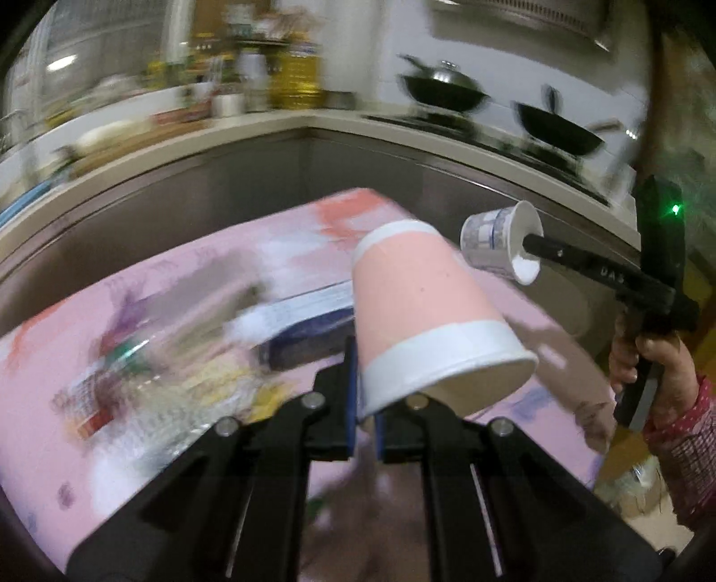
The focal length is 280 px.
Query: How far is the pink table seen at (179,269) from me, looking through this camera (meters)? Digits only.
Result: 0.318
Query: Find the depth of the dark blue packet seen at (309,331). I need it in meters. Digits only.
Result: 0.222
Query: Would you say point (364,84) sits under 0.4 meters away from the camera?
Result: No.
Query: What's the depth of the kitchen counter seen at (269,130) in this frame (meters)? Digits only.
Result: 0.652
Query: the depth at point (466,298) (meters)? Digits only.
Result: 0.103
